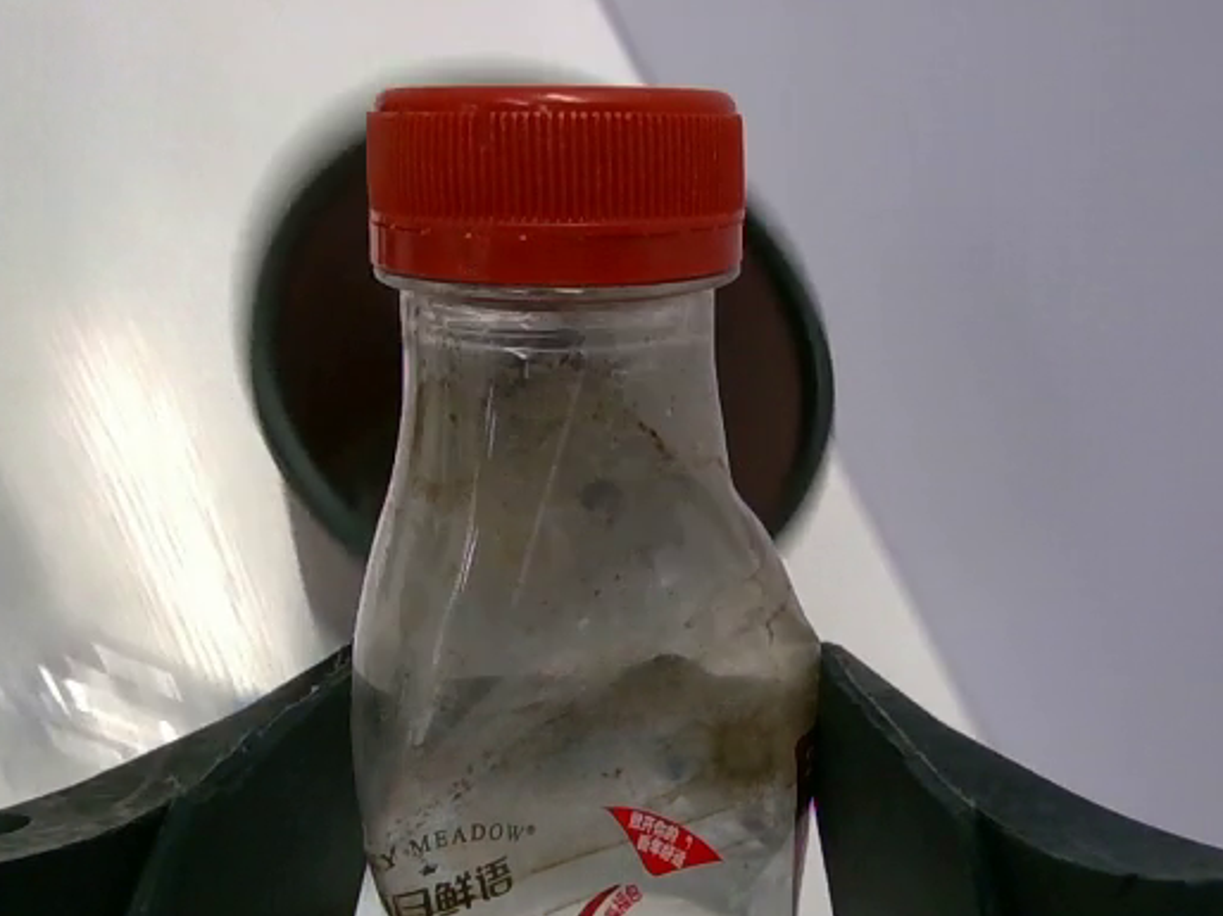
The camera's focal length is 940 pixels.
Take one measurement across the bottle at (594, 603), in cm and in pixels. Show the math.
True span ≈ 5.5 cm
Edges: (362, 603), (795, 603)
Apparent span = 795 - 362 = 433 px
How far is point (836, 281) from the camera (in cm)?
56.6
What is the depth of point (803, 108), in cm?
54.2
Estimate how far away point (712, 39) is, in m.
0.59
